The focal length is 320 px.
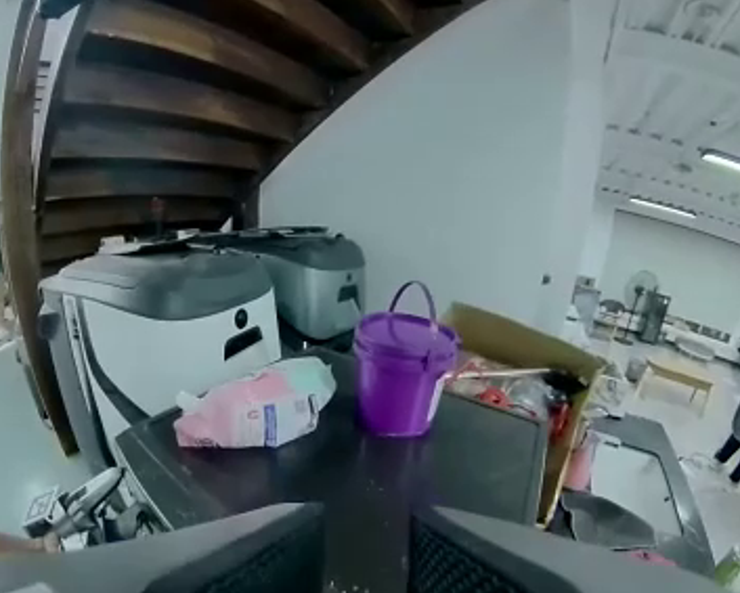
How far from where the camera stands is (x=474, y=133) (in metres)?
1.325

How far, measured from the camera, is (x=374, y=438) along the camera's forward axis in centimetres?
47.2

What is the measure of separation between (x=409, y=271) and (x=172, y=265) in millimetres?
1122

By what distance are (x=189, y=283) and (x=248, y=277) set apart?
189 millimetres

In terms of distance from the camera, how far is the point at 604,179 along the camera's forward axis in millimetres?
3932

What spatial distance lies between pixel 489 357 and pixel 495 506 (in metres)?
0.776

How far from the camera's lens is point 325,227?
5.763 feet

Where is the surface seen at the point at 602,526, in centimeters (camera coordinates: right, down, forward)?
(59.4, 54.7, 55.3)

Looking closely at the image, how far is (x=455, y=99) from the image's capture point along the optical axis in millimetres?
1323

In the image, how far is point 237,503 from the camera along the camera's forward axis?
1.029ft

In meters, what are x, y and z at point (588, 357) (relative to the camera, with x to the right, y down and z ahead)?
(0.702, 0.172, 0.891)

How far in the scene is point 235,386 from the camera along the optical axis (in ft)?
1.349

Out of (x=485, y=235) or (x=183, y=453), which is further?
(x=485, y=235)

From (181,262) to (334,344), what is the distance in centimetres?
81.0

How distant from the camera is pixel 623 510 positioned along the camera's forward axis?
0.570 metres

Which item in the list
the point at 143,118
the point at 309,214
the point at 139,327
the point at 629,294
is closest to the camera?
the point at 139,327

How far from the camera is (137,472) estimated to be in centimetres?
33.0

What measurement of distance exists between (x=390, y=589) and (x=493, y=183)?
57.23 inches

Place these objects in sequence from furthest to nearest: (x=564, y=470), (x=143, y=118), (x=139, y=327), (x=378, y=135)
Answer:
1. (x=378, y=135)
2. (x=143, y=118)
3. (x=564, y=470)
4. (x=139, y=327)

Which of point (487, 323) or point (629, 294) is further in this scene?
point (629, 294)

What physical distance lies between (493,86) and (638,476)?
1.612 m

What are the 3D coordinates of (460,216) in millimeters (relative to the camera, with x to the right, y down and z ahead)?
(407, -368, 1428)

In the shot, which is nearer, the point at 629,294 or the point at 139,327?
the point at 139,327
